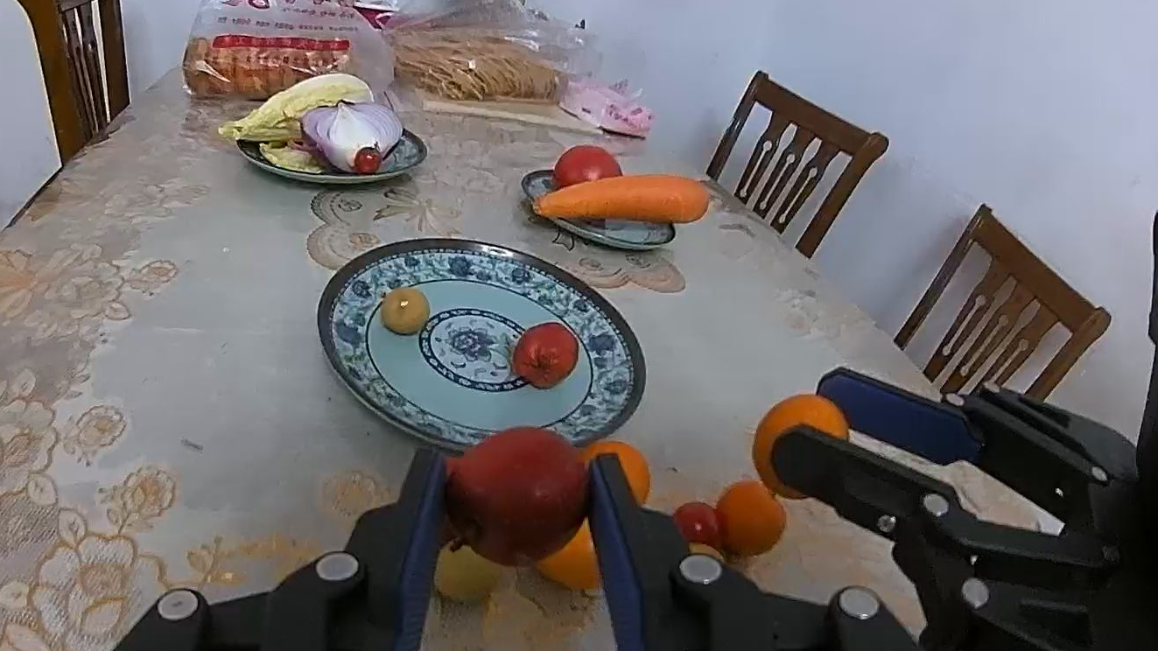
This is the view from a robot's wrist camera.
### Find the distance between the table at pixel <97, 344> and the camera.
217 millimetres

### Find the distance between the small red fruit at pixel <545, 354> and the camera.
259 millimetres

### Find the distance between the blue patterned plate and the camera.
246 millimetres

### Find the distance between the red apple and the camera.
104 millimetres

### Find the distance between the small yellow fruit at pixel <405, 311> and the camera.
267 millimetres

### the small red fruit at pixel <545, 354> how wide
32 millimetres

